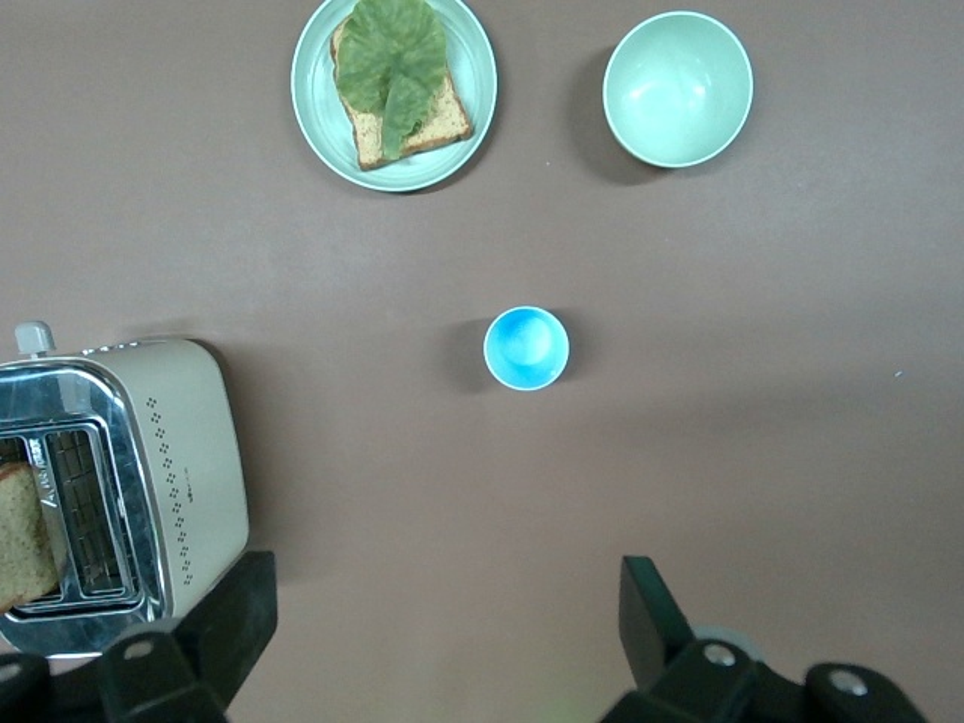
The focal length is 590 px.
Hey, is the hand aimed at the sky-blue cup at pixel (527, 342) to within about 3 centimetres? Write 1 for yes and 0 for no. Answer: 0
What forward advance puts the fingertips level with the toaster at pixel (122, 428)? Answer: 28.4 centimetres
what's the forward distance to the sky-blue cup at pixel (527, 342) from the fingertips along the approach axis Answer: 44.2 centimetres
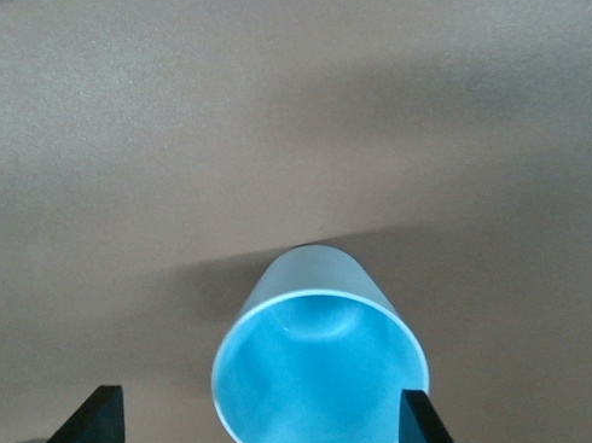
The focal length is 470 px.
Hey, is the hand aimed at the brighter blue cup at pixel (317, 360) to within about 0.9 centimetres? Write 1 for yes and 0 for no. Answer: 0
What forward advance puts the fingertips level with the brighter blue cup at pixel (317, 360)? Answer: 7.4 centimetres
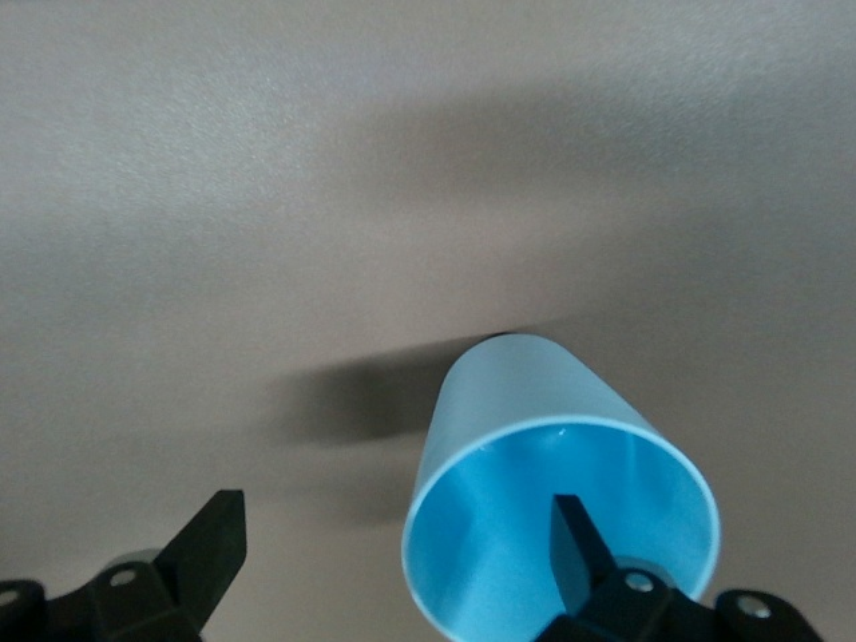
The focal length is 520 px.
Hey, is the hand aimed at the brighter blue cup to within about 4.3 centimetres? Write 1 for yes and 0 for no. Answer: 1
What forward advance puts the fingertips level with the brighter blue cup? Answer: 1.1 centimetres
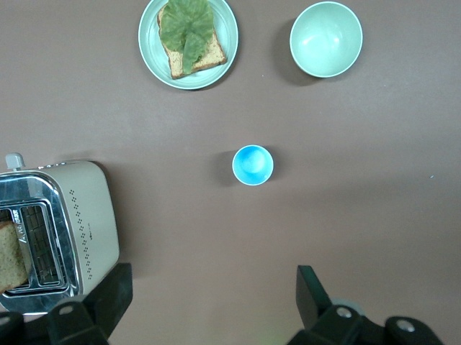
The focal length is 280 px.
Hey, is the hand aimed at the sky-blue cup at pixel (252, 162) to within about 5 centimetres? Write 1 for yes and 0 for no. Answer: 0
What forward advance puts the fingertips level with the toaster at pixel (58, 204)? Answer: 27.9 centimetres
